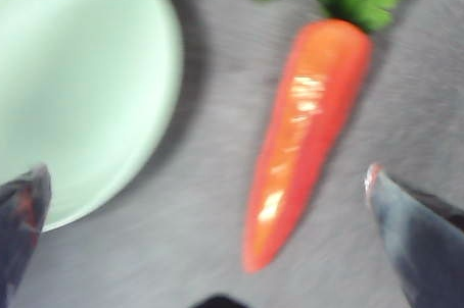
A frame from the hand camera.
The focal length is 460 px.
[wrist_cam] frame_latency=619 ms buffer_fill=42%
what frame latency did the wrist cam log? The logged frame latency was 619 ms.
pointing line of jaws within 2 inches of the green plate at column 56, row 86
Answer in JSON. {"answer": false}
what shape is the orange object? It's long and tapers to a narrow, rounded tip.
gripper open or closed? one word open
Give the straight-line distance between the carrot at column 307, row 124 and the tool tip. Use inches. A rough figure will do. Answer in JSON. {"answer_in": 4}
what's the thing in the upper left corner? pale green plate or bowl
